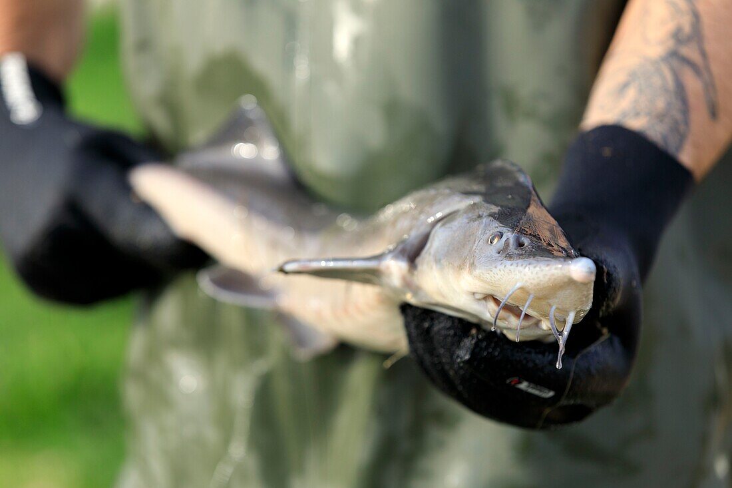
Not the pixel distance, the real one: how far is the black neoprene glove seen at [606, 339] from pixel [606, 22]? 29.0 cm
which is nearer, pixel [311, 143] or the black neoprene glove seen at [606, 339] the black neoprene glove seen at [606, 339]
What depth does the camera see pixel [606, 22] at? 91.8 cm
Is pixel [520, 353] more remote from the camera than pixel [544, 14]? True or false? false
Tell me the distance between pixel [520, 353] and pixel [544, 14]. 30.3 cm
